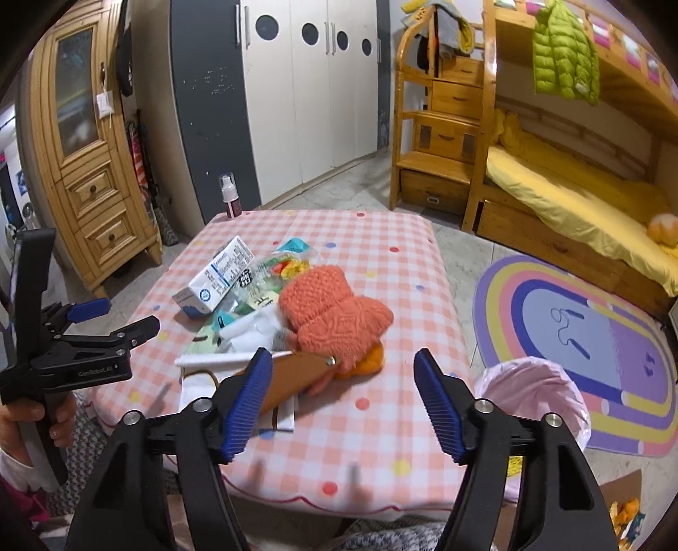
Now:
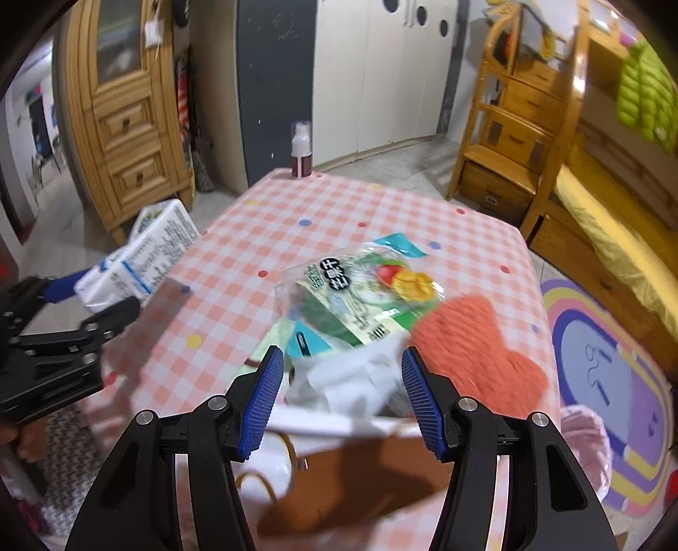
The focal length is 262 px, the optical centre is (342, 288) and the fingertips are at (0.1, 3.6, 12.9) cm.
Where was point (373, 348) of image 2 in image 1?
[258, 311]
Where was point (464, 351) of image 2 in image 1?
[312, 299]
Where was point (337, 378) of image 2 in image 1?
[237, 332]
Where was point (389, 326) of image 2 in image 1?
[274, 298]
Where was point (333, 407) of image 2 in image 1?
[237, 349]
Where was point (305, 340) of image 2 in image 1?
[222, 319]
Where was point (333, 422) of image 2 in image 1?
[236, 356]
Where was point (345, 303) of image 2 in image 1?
[249, 292]
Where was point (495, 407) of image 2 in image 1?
[335, 331]
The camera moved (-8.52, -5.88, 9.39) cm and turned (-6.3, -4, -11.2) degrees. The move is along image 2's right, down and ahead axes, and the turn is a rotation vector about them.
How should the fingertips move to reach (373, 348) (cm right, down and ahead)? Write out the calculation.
Same point in image 1: (258, 311)
Lens distortion: small
With the camera's turn undone = (258, 311) rotated by (6.3, 4, 11.2) degrees = (278, 267)
Disparity in x = 278 - 373 = -95 px
Pixels from centre = 278 - 342 = -64 px
Depth = (focal length * move right - pixels from centre * move ahead) / disparity = (262 * (-8.52) - (-64) * 9.39) / (-95) = (-2232.24 - (-600.96)) / (-95) = -1631.28 / (-95) = 17.2 cm
Right of the camera = (x - centre x) * depth / focal length = (373 - 342) * 17.2 / 262 = 2.0 cm
Down from the camera = (y - centre y) * depth / focal length = (348 - 288) * 17.2 / 262 = 3.9 cm
From the fingertips = (right, down, depth) - fingertips = (2.0, 3.9, 17.2) - (0.1, 3.6, 12.9) = (1.9, 0.3, 4.3) cm
Would the fingertips close on that exact spot? no
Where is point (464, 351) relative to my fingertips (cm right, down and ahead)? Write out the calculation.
Same point in image 1: (312, 299)
Lens distortion: too large to triangulate
Depth ~ 14.5 cm
Right of the camera ~ 7.5 cm
Down from the camera ~ 3.8 cm
From the fingertips = (right, down, depth) - fingertips = (7.5, 3.8, 14.5) - (0.1, 3.6, 12.9) = (7.4, 0.2, 1.6) cm
Would the fingertips close on that exact spot? no
